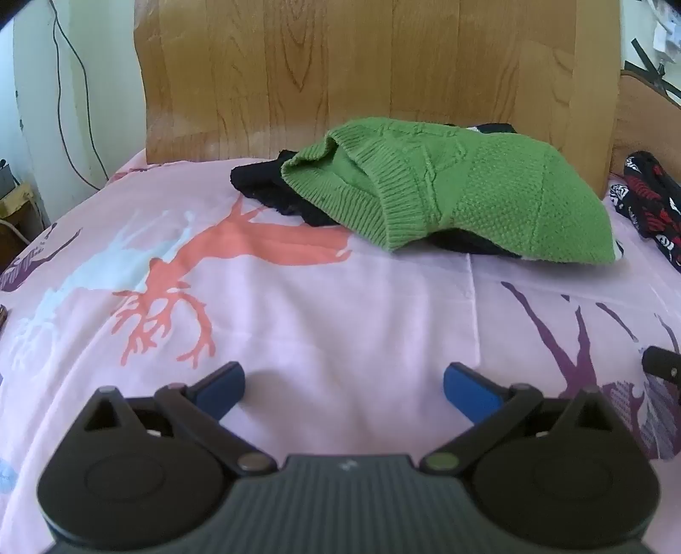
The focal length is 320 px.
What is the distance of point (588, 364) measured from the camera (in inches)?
5.41

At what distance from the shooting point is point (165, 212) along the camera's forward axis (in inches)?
10.48

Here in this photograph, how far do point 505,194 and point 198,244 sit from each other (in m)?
0.214

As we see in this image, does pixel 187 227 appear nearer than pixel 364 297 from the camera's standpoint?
No

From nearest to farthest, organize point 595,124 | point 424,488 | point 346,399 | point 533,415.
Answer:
point 424,488, point 533,415, point 346,399, point 595,124

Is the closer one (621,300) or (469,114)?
(621,300)

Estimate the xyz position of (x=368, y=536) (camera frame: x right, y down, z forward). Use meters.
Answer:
(0.003, 0.039, 0.040)

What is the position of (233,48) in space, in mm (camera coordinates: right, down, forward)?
(-157, -330, 308)

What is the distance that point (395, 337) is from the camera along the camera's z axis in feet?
0.508

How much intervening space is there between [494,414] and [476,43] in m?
0.421

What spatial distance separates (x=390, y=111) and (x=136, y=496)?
1.407ft

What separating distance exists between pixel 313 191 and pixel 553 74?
378 mm

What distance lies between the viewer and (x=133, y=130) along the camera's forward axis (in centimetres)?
43.7

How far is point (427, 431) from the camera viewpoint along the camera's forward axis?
0.118 m

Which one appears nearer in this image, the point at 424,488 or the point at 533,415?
the point at 424,488

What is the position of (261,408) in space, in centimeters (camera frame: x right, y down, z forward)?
(-3.8, 4.8, 12.5)

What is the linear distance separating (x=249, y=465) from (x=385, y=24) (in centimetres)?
44.0

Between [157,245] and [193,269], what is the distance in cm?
5.9

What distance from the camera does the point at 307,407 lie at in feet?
0.413

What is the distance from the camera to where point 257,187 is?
26.2cm

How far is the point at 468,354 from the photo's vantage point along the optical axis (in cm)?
14.6

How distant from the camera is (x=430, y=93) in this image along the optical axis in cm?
33.5

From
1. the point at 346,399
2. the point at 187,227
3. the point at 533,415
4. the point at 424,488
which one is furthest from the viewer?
the point at 187,227
